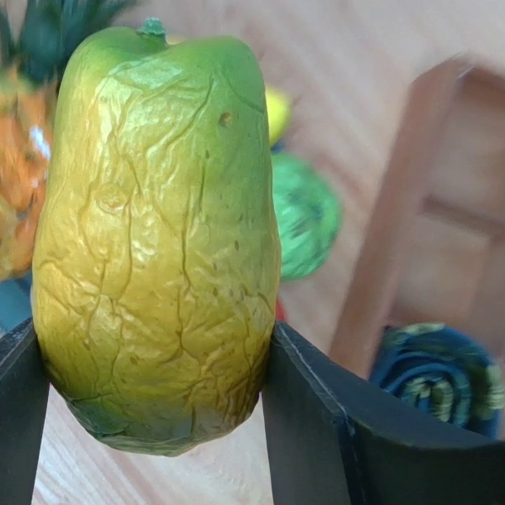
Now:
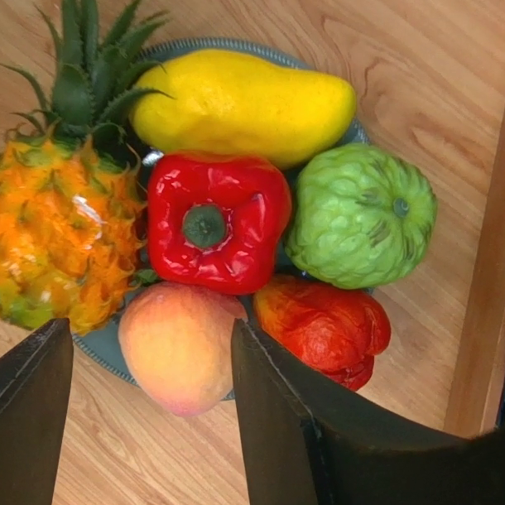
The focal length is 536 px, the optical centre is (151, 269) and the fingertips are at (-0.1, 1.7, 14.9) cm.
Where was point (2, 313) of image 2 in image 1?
out of view
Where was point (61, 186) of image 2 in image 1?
[21, 117]
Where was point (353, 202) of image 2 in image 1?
[283, 197]
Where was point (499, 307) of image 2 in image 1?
[368, 324]
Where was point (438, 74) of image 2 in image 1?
[343, 123]
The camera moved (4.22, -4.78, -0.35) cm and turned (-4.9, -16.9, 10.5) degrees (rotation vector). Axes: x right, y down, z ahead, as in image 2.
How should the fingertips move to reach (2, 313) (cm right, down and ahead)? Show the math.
In image 1: out of view, so can't triangulate
Estimated depth ~ 26.2 cm
Right of the camera = (x - centre x) * depth / focal length = (2 - 151) * 26.2 / 536 = -7.3 cm
Down from the camera = (y - centre y) * depth / focal length = (313 - 269) * 26.2 / 536 = 2.2 cm
From the fingertips = (right, down, depth) - fingertips = (-7.3, 2.2, 26.2) - (-0.1, 1.7, 14.9) = (-7.2, 0.5, 11.3) cm
Between the fingers? no
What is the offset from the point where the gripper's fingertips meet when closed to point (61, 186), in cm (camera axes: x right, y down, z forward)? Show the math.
In image 1: (21, 117)
Lens distortion: small
Without the rotation = (21, 117) rotated by (4.9, 16.9, -10.5) degrees = (150, 84)
Disparity in y = 84 - 186 = -102 px
Pixels from centre = 84 - 269 = -185 px
Depth = (focal length * move down - pixels from centre * move ahead) / disparity = (536 * (-4.78) - (-185) * (-0.35)) / (-102) = (-2562.08 - 64.75) / (-102) = -2626.83 / (-102) = 25.8 cm
Right of the camera = (x - centre x) * depth / focal length = (61 - 151) * 25.8 / 536 = -4.3 cm
Down from the camera = (y - centre y) * depth / focal length = (186 - 269) * 25.8 / 536 = -4.0 cm
From the fingertips = (right, down, depth) - fingertips = (-4.3, -4.0, 25.8) - (-0.1, 1.7, 14.9) = (-4.2, -5.7, 10.9) cm
Between the fingers? no
